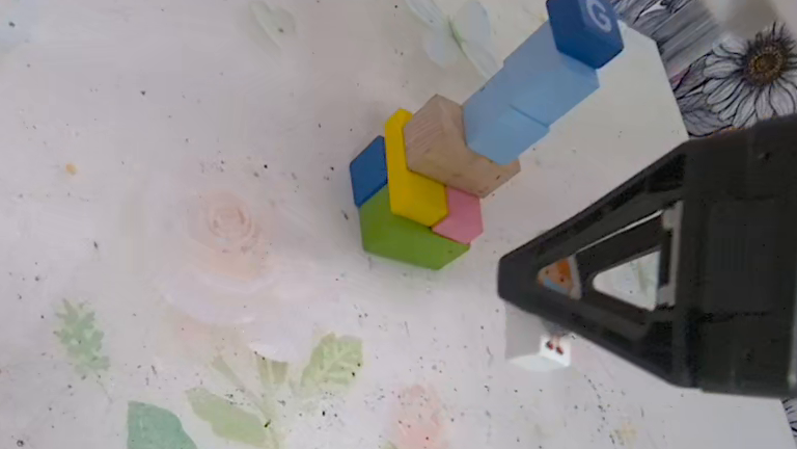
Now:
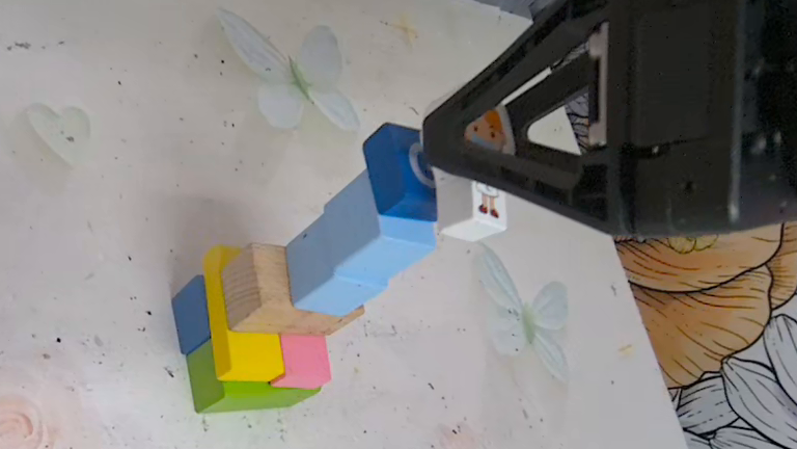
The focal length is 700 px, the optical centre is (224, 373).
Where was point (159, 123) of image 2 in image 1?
[346, 37]
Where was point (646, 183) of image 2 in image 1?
moved
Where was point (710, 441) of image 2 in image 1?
out of view
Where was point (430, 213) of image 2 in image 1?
[595, 65]
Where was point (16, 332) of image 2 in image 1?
[236, 151]
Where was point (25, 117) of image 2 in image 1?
[250, 7]
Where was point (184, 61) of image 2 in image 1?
out of view
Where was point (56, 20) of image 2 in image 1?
out of view
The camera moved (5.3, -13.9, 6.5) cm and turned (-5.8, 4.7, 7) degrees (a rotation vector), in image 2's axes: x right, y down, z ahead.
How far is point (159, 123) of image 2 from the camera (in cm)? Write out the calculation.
Match in image 1: (346, 37)
Lens distortion: small, but non-square pixels can throw off triangulation
Estimated depth ≈ 40.1 cm
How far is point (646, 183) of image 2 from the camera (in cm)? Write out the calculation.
Match in image 1: it moved, so can't triangulate
Estimated depth ≈ 16.9 cm
